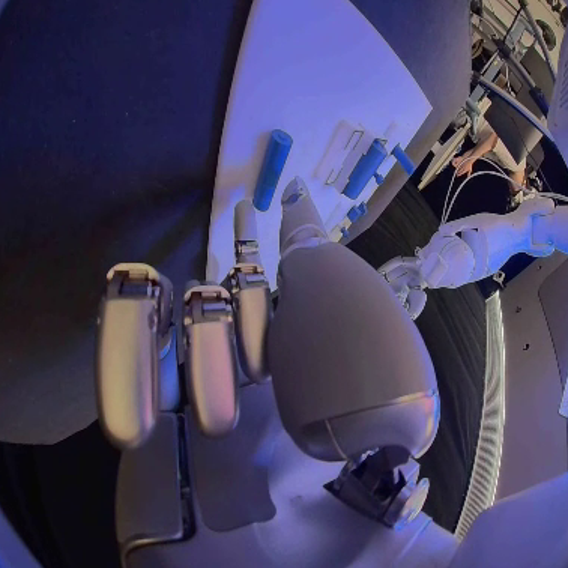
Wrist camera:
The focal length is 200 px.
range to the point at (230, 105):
8cm
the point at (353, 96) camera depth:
13cm
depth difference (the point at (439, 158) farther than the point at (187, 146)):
105cm
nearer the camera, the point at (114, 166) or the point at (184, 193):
the point at (114, 166)
